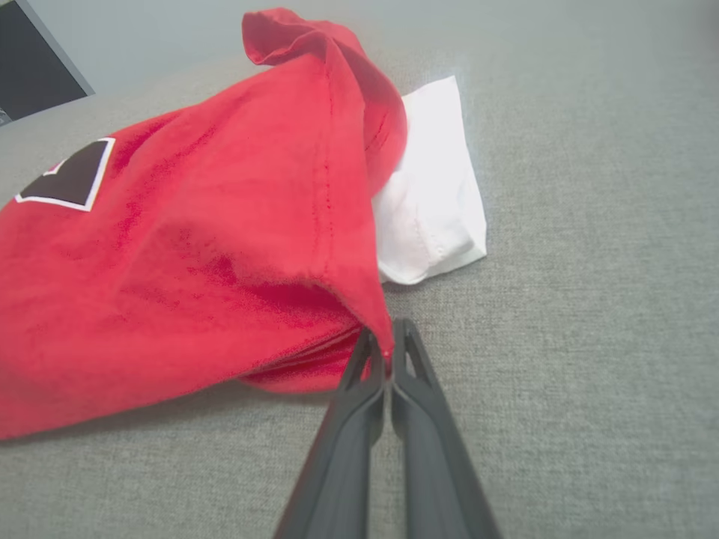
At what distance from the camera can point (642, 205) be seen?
13.4cm

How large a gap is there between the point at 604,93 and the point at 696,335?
0.446 ft

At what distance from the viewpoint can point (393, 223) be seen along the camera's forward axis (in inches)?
5.65

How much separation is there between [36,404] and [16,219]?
0.085m

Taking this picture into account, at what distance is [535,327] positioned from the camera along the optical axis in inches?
4.61

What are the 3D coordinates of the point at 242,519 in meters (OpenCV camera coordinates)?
(-0.037, 0.079, 0.112)

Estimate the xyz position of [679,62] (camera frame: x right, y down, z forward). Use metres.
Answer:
(0.169, -0.110, 0.188)

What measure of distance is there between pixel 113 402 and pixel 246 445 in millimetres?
50

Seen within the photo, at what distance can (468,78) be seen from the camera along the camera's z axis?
0.223 m

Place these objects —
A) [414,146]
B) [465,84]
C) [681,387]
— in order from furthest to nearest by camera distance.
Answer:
[465,84], [414,146], [681,387]

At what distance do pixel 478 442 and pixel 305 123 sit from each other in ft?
0.469

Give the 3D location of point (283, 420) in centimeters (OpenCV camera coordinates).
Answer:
(-2.6, 5.2, 12.4)

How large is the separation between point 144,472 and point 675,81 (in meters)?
0.291

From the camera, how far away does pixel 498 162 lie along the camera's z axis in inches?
6.54

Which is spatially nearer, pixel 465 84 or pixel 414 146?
pixel 414 146

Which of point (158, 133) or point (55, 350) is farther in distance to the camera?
point (158, 133)

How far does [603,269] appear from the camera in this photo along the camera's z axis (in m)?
0.122

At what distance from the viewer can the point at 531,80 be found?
205mm

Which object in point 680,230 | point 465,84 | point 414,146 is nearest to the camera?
point 680,230

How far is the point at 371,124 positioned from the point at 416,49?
0.439ft

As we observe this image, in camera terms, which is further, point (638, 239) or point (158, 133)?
point (158, 133)

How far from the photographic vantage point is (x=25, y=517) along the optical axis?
0.134 m

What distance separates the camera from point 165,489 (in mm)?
124
